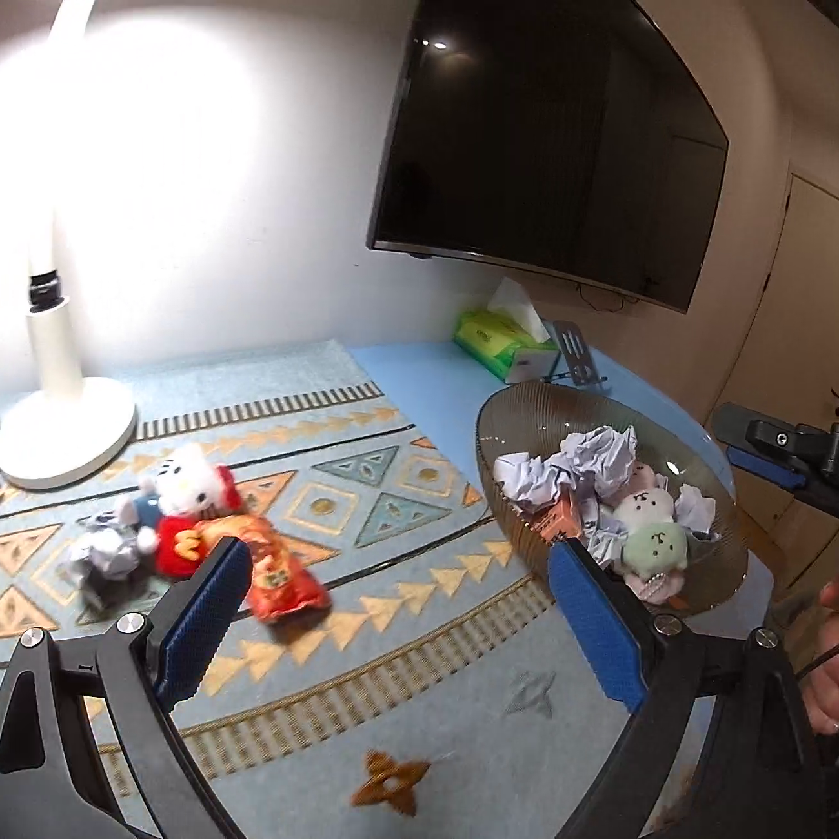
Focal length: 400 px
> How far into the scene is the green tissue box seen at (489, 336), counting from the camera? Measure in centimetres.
about 53.9 cm
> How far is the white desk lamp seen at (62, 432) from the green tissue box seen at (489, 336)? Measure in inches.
about 20.7 in
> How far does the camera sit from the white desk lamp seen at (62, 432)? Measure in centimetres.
about 25.5 cm
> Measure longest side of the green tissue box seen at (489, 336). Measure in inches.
about 6.2 in
